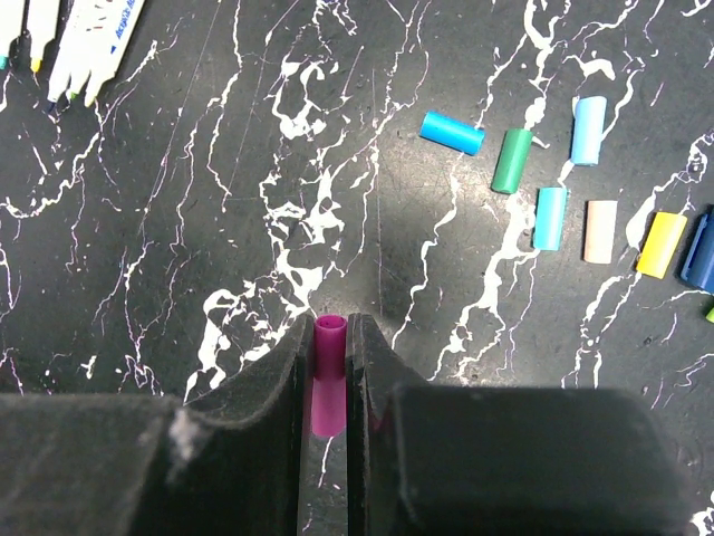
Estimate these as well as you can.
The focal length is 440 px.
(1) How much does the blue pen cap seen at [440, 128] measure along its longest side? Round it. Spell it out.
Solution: three centimetres
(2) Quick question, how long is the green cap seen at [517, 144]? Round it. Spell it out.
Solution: three centimetres
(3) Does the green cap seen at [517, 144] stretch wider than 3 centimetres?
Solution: no
